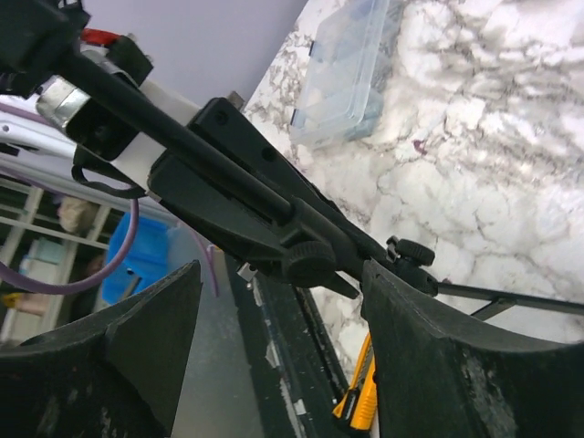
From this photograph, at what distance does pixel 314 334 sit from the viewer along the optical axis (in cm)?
41.6

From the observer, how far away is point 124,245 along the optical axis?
292 millimetres

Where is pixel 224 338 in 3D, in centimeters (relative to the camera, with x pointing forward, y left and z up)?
(57.0, 11.2, -18.6)

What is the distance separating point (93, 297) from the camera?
258.8 cm

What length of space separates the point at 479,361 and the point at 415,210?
1.030 feet

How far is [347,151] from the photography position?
1.529ft

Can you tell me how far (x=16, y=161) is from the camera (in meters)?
0.723

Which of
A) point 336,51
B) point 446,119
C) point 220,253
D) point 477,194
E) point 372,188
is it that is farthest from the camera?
point 220,253

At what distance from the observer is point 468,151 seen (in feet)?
1.058

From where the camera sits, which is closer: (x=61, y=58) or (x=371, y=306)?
(x=61, y=58)

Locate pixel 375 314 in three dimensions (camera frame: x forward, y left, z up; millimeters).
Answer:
(119, -27, -31)

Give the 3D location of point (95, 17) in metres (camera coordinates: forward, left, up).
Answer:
(0.666, 0.376, 0.384)

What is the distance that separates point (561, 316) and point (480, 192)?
113 millimetres

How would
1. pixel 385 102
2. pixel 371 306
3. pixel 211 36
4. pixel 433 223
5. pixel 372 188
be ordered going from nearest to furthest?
1. pixel 371 306
2. pixel 433 223
3. pixel 372 188
4. pixel 385 102
5. pixel 211 36

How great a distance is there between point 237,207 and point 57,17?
110mm

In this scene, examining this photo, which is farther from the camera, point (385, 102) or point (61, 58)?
point (385, 102)

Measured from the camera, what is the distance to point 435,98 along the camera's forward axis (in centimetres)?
37.3

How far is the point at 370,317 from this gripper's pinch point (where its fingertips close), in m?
0.042

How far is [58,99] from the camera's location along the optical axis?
16.4cm

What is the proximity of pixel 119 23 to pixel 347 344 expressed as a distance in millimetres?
716

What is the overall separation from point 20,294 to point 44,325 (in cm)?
24.5

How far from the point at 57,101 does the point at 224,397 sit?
47.4 cm

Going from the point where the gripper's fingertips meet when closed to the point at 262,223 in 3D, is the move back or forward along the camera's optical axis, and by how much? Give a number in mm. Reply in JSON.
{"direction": "forward", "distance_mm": 37}

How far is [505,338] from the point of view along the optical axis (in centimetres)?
6.6

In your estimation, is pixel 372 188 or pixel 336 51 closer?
pixel 372 188

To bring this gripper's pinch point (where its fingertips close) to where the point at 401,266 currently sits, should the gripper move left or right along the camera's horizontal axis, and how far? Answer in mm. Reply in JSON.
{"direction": "right", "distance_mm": 62}

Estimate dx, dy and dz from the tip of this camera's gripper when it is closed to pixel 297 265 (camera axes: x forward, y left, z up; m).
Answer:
(-0.010, -0.007, 0.002)
